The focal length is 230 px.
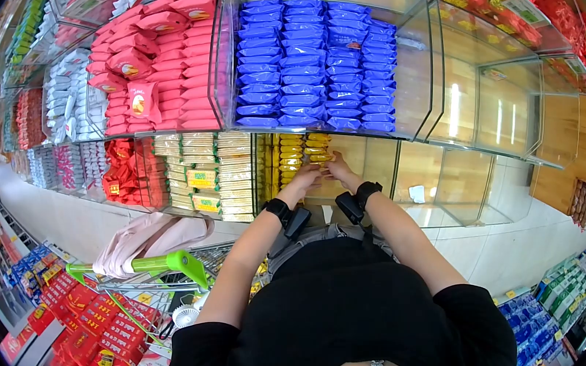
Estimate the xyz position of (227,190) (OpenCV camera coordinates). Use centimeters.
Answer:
(-15.6, 1.7, 51.8)

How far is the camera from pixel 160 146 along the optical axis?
0.502m

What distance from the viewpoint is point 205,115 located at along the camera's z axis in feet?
1.093

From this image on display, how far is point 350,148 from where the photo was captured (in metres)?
0.659

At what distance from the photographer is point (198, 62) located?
0.301 meters

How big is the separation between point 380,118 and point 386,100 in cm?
3.9

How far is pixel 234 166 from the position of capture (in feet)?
1.673

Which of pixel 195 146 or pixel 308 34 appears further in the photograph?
pixel 195 146

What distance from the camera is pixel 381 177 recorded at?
2.167ft

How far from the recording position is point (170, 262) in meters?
0.315

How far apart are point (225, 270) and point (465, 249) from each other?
68.00 inches

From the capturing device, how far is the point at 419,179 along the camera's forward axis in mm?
679

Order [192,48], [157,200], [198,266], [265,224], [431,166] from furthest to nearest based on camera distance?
1. [431,166]
2. [157,200]
3. [265,224]
4. [198,266]
5. [192,48]

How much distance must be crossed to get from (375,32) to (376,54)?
4.5cm

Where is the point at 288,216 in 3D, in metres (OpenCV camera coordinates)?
(-0.010, 0.068, 0.463)

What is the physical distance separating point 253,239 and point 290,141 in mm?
326

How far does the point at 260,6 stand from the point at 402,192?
67.4 centimetres

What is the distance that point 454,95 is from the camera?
232.1 centimetres

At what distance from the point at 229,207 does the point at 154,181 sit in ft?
0.877

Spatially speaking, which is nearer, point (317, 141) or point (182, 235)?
point (182, 235)

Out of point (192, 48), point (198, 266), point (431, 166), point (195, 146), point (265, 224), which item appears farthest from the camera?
point (431, 166)

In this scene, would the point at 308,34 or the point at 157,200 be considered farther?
the point at 157,200

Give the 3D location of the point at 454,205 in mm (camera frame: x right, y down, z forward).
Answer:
(602, 87, 680)
